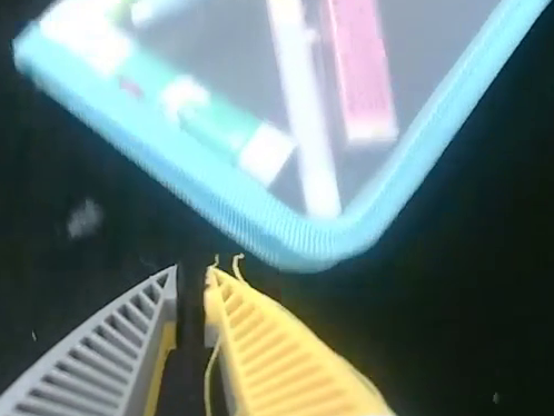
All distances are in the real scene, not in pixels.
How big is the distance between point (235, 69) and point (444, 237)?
0.296ft

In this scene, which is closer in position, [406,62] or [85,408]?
[85,408]

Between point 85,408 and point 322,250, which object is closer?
point 85,408

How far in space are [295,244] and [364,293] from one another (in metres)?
0.034

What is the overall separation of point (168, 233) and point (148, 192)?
1.6 cm

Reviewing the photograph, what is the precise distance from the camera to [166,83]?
165 mm

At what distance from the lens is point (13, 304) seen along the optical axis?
0.505 ft

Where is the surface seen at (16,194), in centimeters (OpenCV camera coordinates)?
(-8.7, -0.5, 16.4)

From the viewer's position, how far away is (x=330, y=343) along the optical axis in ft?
0.528

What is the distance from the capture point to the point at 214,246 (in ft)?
0.544

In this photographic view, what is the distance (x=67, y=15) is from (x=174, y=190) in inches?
2.79

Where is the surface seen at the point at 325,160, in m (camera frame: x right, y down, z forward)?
(0.015, -0.015, 0.163)

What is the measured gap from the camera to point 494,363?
164mm

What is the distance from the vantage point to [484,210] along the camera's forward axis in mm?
179

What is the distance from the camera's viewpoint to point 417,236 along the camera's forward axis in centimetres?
17.5

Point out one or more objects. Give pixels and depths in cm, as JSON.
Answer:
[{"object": "pink eraser", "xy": [357, 58], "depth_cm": 17.7}]

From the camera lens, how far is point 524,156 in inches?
7.32
